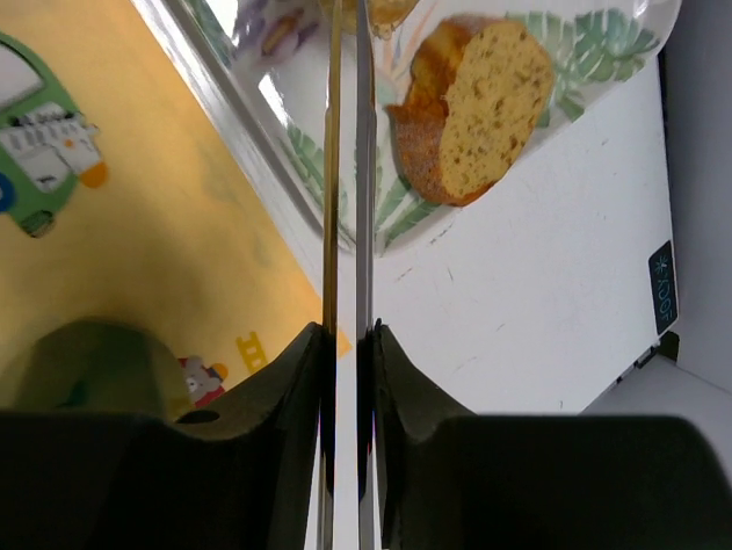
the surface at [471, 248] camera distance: 32.5cm
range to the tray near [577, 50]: 30.5cm
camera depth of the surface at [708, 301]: 44.5cm
